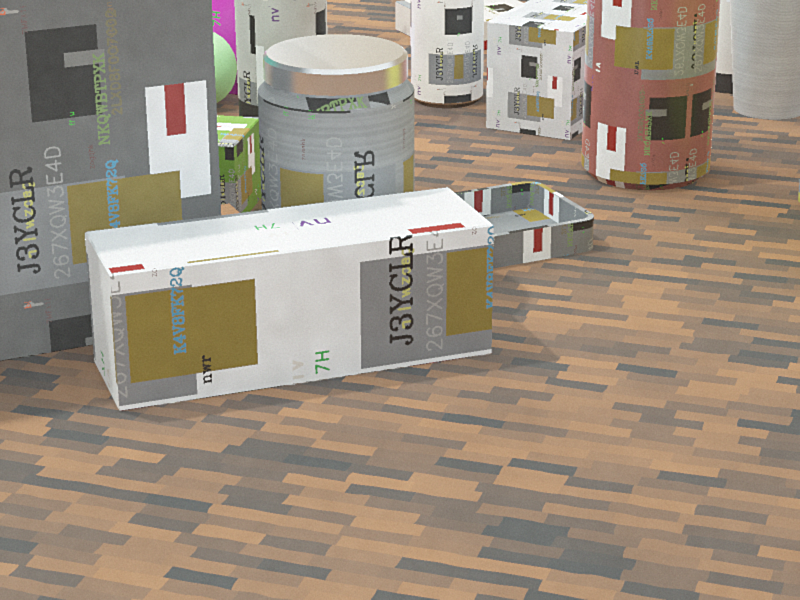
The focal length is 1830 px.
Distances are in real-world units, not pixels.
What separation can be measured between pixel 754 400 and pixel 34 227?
14.19 inches

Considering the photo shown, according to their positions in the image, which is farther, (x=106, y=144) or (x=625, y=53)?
(x=625, y=53)

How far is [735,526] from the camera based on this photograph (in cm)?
76.4

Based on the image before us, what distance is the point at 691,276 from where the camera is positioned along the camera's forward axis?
1024mm

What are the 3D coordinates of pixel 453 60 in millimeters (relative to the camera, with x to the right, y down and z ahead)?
(38, -172, 1314)

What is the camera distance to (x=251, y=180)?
1.123 meters

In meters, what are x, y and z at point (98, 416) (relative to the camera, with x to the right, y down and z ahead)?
(-0.142, 0.055, 0.863)

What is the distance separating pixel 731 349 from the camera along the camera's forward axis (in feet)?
3.056

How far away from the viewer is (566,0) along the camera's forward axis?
1.310m

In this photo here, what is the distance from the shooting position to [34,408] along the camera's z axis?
2.859 ft

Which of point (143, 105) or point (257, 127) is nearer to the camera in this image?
point (143, 105)

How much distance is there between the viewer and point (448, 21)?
1.303 m

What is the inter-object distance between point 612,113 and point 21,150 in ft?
1.346

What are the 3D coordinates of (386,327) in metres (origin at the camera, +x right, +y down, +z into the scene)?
(-0.007, 0.014, 0.900)

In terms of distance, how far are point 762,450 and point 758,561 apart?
3.92 inches

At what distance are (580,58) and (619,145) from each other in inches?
4.72

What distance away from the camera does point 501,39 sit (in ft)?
4.119

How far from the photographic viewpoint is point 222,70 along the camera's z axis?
1.308 metres

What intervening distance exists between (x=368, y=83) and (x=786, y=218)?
1.049 ft

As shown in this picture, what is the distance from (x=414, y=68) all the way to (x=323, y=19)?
0.153 metres
